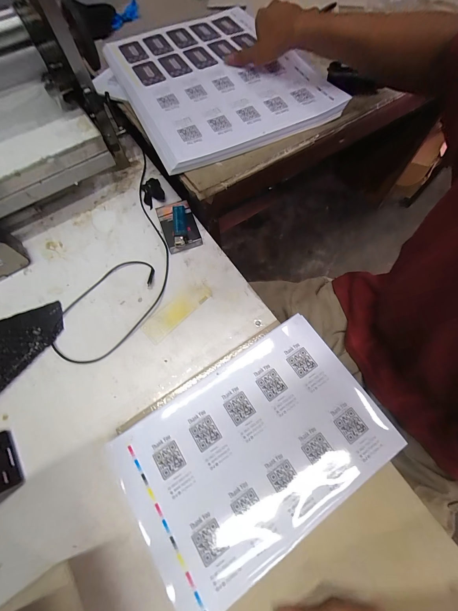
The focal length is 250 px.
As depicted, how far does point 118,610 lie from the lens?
0.278 metres

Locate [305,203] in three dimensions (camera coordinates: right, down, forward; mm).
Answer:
(428, -566, 1409)

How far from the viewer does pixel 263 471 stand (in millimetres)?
315

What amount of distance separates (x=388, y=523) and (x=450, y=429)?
17.1 cm

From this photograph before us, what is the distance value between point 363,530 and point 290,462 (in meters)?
0.107

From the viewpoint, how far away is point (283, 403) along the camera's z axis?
1.127 feet

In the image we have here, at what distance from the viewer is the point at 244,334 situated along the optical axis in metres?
0.393

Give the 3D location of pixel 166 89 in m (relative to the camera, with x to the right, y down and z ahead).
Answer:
(-0.115, -0.399, 0.468)

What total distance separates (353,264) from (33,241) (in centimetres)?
120.4

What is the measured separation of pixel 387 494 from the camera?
12.41 inches

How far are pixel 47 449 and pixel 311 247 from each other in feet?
4.060

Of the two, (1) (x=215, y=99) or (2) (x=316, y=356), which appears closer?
(2) (x=316, y=356)

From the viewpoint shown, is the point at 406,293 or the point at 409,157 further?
the point at 409,157

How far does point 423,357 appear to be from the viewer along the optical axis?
315 millimetres

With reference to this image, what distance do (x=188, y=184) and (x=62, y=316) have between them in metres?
0.294

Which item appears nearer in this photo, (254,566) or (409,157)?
(254,566)

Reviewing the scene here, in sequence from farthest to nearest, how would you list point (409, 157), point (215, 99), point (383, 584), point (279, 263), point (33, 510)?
point (279, 263) > point (409, 157) > point (215, 99) > point (33, 510) > point (383, 584)

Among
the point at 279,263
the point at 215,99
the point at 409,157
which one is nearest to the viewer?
the point at 215,99

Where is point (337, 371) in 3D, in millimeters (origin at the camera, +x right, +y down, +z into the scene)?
(152, 93, 356)

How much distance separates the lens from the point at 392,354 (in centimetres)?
37.3

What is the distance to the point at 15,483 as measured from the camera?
322mm

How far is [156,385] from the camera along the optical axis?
0.368 meters

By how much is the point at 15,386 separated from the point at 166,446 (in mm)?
245
